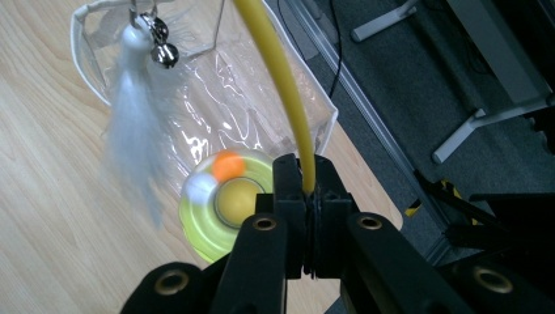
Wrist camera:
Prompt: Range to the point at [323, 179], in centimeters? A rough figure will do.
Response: I'd estimate 9 centimeters.

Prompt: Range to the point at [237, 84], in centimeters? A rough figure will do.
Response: I'd estimate 52 centimeters.

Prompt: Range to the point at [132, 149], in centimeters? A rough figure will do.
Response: I'd estimate 44 centimeters.

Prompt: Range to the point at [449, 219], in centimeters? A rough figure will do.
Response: I'd estimate 150 centimeters.

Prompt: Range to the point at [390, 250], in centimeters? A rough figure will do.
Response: I'd estimate 6 centimeters.

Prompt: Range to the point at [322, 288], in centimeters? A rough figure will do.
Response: I'd estimate 50 centimeters.

